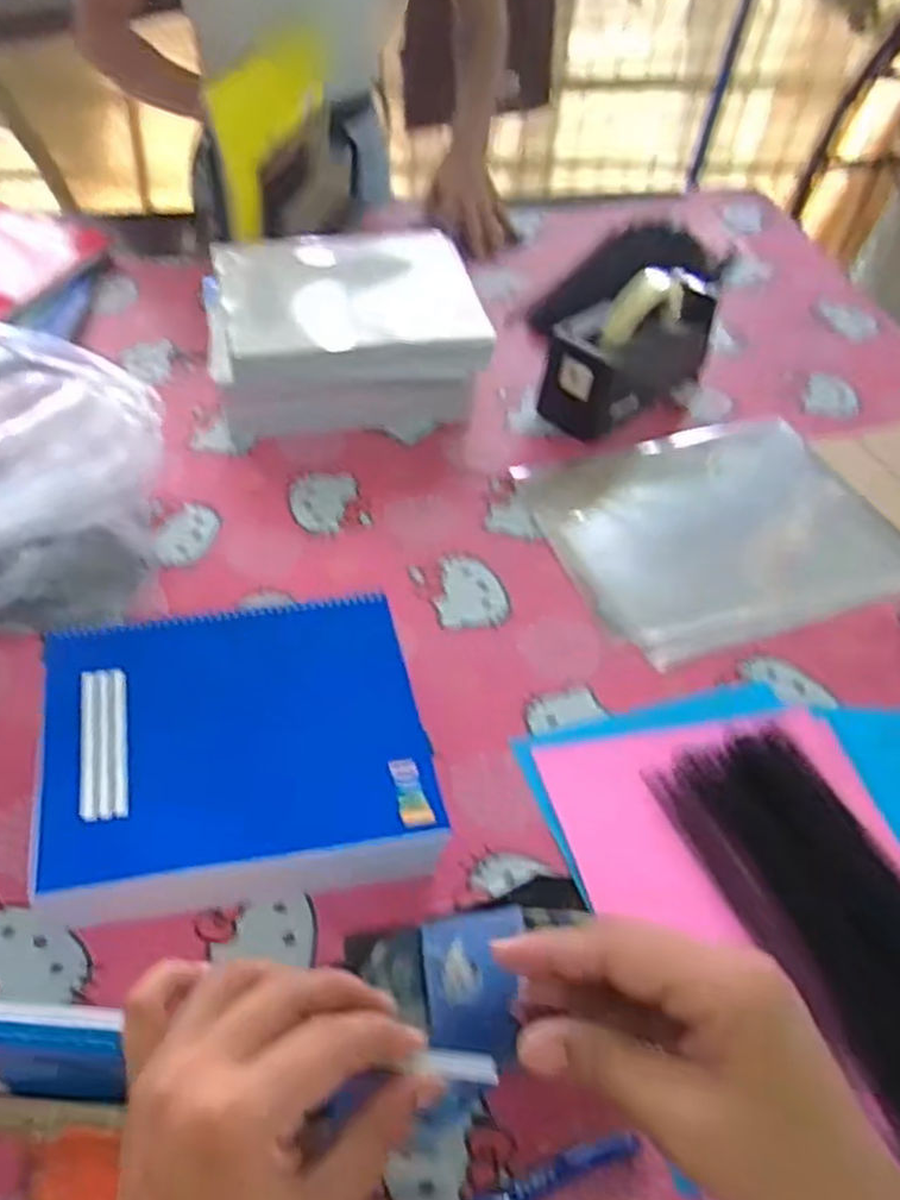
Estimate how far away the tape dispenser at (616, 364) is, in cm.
84.4
